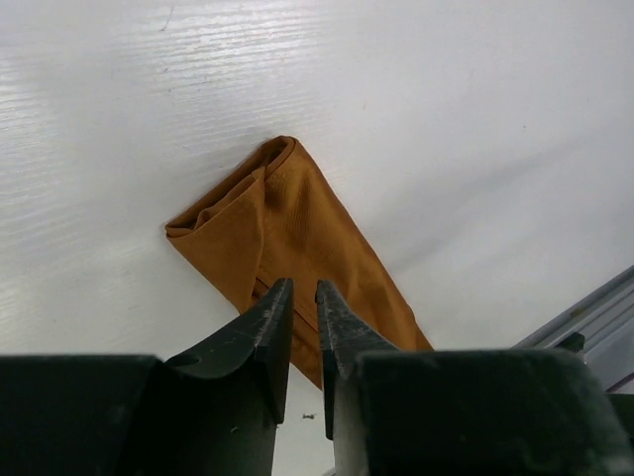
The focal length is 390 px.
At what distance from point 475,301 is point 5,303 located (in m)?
0.347

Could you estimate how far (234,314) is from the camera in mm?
236

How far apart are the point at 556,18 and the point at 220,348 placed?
359mm

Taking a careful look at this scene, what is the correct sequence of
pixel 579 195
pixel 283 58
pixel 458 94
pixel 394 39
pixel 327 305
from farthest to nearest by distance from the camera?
pixel 579 195 → pixel 458 94 → pixel 394 39 → pixel 283 58 → pixel 327 305

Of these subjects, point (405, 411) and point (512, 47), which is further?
point (512, 47)

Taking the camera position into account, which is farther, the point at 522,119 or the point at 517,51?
the point at 522,119

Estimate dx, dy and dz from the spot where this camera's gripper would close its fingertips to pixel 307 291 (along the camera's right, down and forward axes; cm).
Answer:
(-0.2, 1.4, 9.5)

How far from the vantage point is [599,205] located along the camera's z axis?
0.431 meters

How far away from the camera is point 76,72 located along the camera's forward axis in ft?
0.527

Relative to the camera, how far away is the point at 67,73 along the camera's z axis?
0.159 meters

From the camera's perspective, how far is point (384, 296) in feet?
0.907

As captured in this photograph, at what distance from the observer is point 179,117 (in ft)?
0.610

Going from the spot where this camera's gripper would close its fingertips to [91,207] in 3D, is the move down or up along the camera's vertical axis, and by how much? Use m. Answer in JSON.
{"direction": "up", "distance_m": 0.033}

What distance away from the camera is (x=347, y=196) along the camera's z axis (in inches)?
9.87

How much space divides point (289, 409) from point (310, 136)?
194mm

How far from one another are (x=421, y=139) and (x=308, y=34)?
0.106m

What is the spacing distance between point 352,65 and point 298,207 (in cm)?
8.9

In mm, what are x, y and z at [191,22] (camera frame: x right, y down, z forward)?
(-59, -101, 176)

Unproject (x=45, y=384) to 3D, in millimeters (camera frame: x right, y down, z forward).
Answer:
(-23, 12, 33)

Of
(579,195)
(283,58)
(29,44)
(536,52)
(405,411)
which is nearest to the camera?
(405,411)

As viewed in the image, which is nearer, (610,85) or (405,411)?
(405,411)

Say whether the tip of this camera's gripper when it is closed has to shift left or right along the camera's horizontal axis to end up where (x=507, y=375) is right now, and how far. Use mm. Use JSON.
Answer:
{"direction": "right", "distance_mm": 22}

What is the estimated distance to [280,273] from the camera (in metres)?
0.230

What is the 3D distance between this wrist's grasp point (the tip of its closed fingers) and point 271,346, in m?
0.061

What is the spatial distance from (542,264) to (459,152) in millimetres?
196

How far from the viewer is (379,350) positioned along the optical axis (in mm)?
80

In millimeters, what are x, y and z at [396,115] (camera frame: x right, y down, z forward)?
(50, -83, 250)
